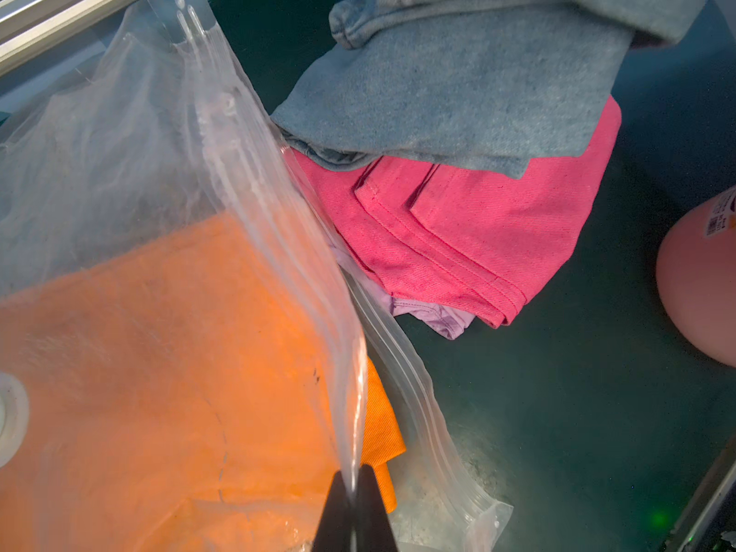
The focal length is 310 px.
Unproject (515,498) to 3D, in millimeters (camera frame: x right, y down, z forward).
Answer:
(134, 190, 282)

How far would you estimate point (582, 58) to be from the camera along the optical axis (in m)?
0.15

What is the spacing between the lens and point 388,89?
198mm

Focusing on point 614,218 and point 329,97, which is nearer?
point 329,97

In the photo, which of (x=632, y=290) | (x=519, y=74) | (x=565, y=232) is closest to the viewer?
(x=519, y=74)

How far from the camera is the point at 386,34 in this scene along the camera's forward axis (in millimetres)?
191

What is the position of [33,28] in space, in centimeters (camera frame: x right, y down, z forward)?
(-27.9, -19.3, 24.9)

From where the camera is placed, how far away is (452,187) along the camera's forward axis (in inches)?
11.46

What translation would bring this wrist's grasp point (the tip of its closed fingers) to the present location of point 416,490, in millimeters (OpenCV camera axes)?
(46, 123, 175)

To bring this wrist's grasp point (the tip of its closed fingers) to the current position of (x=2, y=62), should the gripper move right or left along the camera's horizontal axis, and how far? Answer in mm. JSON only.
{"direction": "left", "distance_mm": 298}

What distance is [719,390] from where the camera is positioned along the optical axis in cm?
33.1

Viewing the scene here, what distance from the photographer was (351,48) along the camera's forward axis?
0.22m

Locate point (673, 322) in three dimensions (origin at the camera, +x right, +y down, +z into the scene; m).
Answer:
(0.312, 0.045, 0.330)

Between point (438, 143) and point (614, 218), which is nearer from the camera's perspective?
point (438, 143)

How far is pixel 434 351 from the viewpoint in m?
0.30

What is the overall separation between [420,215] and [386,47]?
0.413ft

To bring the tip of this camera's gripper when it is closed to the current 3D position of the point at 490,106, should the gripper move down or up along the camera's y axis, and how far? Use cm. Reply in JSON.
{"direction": "up", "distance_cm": 13.9}

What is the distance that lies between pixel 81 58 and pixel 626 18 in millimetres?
412

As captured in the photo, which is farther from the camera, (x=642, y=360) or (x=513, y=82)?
(x=642, y=360)

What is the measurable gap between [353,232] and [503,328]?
0.569 feet

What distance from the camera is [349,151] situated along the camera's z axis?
0.850ft

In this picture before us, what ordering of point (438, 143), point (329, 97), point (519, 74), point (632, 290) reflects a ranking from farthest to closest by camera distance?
point (632, 290) > point (329, 97) > point (438, 143) > point (519, 74)

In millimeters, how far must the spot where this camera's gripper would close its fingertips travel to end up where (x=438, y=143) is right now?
165

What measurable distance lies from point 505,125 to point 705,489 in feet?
1.29

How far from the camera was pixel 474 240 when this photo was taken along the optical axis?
0.28m

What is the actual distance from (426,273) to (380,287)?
0.144 ft

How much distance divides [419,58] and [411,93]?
0.02m
